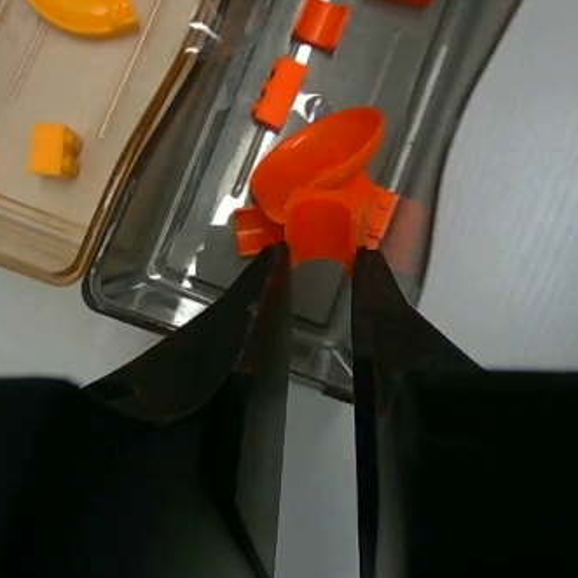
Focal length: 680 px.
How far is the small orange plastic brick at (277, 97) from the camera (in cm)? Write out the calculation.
Real size ≈ 2.4 cm
Endpoints: (264, 125), (295, 62)
Size in pixels = √((295 - 264)² + (125 - 62)²) = 70 px
Distance from the camera = focal length · real size / size in pixels = 680 · 2.4 / 70 = 23.3 cm
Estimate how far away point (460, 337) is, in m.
0.24
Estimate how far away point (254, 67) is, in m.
0.23
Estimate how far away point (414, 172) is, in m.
0.24
